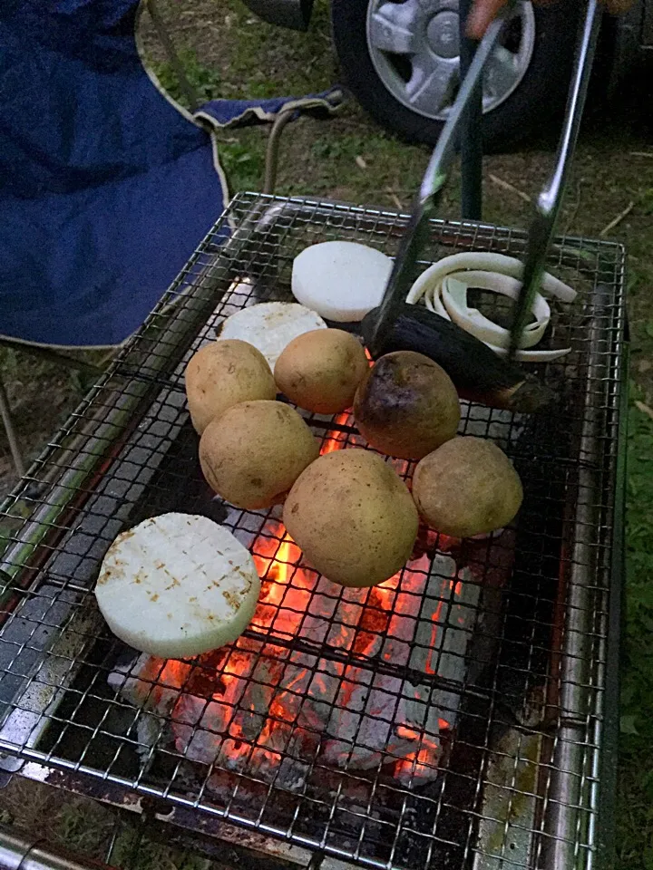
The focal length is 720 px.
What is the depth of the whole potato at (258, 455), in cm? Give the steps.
Edges: (198, 455), (319, 455)
Actual span ≈ 6.8 cm
Span in pixels = 319 - 198 = 121 px
Depth = focal length * actual span / span in pixels = 720 * 6.8 / 121 = 40.5 cm
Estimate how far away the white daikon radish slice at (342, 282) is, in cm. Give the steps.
Edges: (291, 278), (389, 278)
Actual span ≈ 7.6 cm
Span in pixels = 389 - 291 = 98 px
Depth = focal length * actual span / span in pixels = 720 * 7.6 / 98 = 55.8 cm
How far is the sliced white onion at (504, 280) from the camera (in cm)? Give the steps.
Edges: (413, 283), (570, 351)
Actual span ≈ 12.8 cm
Span in pixels = sqrt((570 - 413)^2 + (351 - 283)^2) = 171 px
Depth = focal length * actual span / span in pixels = 720 * 12.8 / 171 = 53.9 cm
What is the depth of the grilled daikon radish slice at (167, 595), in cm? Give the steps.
Edges: (95, 586), (261, 586)
Actual span ≈ 8.9 cm
Span in pixels = 261 - 95 = 166 px
Depth = focal length * actual span / span in pixels = 720 * 8.9 / 166 = 38.6 cm
